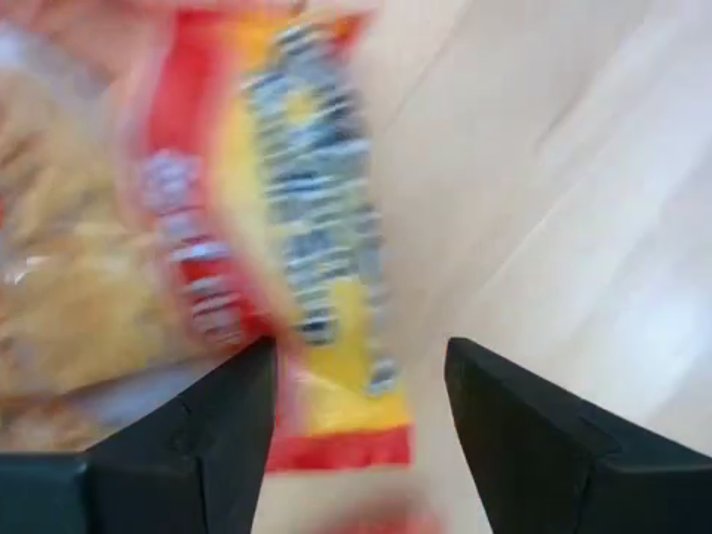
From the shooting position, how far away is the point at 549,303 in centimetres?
17.0

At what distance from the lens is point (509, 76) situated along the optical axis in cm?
15.4

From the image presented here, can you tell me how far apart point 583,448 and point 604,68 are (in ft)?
0.451

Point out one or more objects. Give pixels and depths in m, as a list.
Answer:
- packet [120,223]: 0.094 m

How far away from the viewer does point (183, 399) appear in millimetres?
72

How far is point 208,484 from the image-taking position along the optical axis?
0.059m

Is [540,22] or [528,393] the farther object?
[540,22]

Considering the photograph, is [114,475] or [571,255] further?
[571,255]

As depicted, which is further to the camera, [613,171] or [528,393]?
[613,171]

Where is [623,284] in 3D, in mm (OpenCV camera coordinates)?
(94, 6, 177)

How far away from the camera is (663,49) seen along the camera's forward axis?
0.160 metres

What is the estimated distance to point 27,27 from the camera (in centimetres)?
9.4

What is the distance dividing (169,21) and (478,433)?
10.1 cm

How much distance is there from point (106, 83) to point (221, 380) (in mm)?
65

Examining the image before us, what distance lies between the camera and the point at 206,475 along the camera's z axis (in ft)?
0.192

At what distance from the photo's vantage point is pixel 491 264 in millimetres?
164

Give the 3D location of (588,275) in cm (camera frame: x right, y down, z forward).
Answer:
(7.9, 0.3, 17.0)
